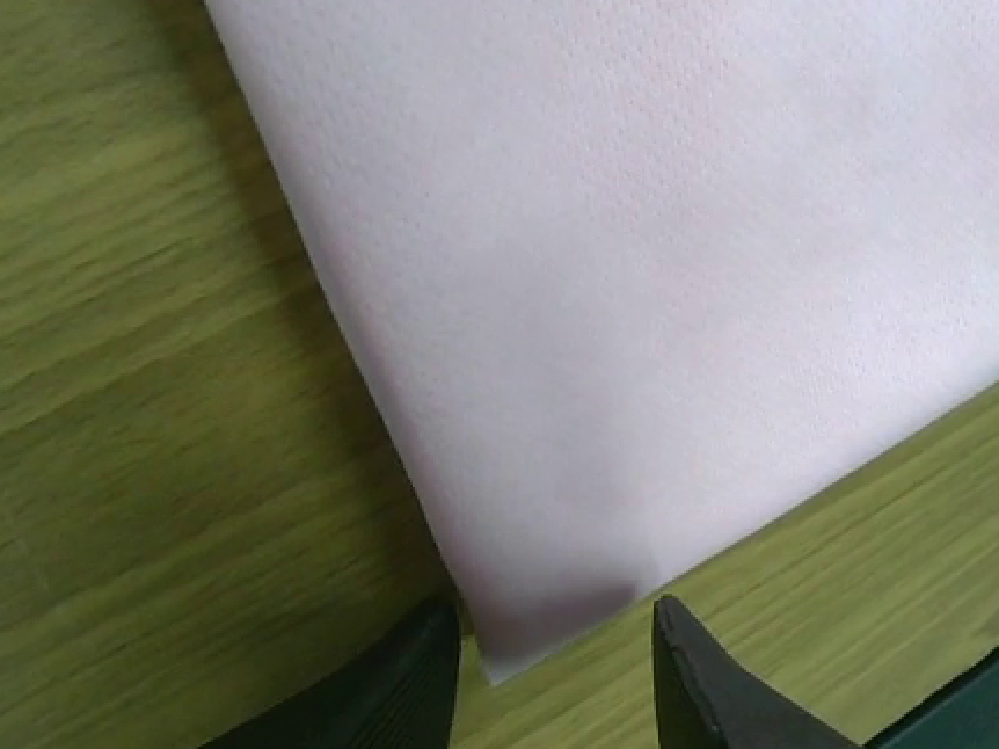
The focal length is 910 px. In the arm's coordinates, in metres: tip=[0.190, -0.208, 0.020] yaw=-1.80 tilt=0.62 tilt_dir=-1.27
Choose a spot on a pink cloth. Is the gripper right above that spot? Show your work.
Pink cloth: pixel (680, 214)
Spot straight below the gripper: (546, 612)
Gap right in the picture ≈ 0.024 m
Gap up in the picture ≈ 0.062 m
Picture right, in the arm's axes = (cos(yaw), sin(yaw)) = (cos(-1.80), sin(-1.80)) = (-0.227, -0.974)
Picture up, in the arm's axes = (-sin(yaw), cos(yaw)) = (0.974, -0.227)
Move = gap right × picture right + gap up × picture up = 0.024 × (-0.227, -0.974) + 0.062 × (0.974, -0.227) = (0.055, -0.037) m
New position = tip + move = (0.190, -0.208) + (0.055, -0.037) = (0.245, -0.245) m
Distance to move = √(0.055² + (-0.037)²) = 0.066 m
Lined up (within 0.02 m)? 0.066 ≥ 0.02, so no
